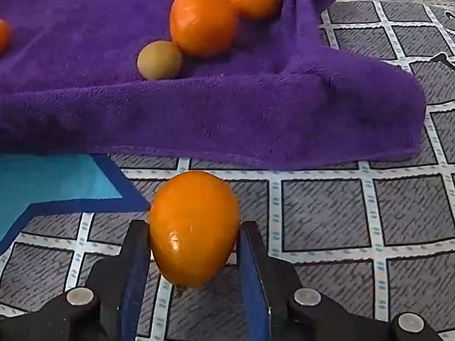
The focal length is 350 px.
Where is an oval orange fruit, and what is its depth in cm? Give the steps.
Position in the image: (193, 216)
Edge pixels: (192, 170), (196, 286)
Apparent span = sqrt((196 - 192)^2 + (286 - 170)^2) = 116 px
True span ≈ 4.0 cm
Distance from the camera = focal length * true span / apparent span = 350 * 4.0 / 116 = 12.1 cm
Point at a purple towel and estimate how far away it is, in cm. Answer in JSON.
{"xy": [285, 101], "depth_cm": 13.9}
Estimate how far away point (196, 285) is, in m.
0.110
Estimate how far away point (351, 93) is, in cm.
13.7
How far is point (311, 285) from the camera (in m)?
0.119
